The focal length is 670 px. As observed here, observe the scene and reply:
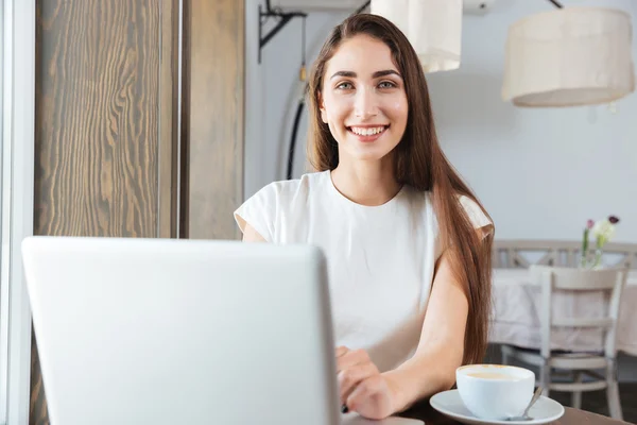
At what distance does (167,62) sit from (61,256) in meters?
1.09

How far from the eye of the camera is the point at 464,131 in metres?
4.48

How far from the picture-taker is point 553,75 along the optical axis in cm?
294

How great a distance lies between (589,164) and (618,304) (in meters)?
1.77

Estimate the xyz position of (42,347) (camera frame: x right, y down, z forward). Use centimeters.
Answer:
(-24, 12, 58)

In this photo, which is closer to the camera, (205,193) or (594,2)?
(205,193)

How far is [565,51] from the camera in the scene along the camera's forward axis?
2910 mm

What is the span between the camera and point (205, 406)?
0.52 metres

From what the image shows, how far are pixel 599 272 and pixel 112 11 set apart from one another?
2.29 meters

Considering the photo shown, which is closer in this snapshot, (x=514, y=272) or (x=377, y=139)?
(x=377, y=139)

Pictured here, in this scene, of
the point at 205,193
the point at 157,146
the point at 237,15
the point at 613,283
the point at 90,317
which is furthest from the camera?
the point at 613,283

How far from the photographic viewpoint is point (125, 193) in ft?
4.62

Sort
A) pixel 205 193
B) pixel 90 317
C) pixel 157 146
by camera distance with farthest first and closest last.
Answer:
pixel 205 193 > pixel 157 146 > pixel 90 317

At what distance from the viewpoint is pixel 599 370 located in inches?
140

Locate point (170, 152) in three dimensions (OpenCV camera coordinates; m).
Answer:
(-0.35, -0.14, 1.59)

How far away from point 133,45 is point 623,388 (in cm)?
378

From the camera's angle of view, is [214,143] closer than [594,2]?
Yes

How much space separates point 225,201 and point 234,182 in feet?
0.42

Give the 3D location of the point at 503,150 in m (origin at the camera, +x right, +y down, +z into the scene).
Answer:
(1.24, -0.42, 4.46)

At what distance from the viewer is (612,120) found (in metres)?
4.43

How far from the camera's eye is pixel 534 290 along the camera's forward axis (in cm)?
305

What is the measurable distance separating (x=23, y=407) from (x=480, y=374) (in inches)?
34.1

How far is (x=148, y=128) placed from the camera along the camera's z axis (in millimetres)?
1446
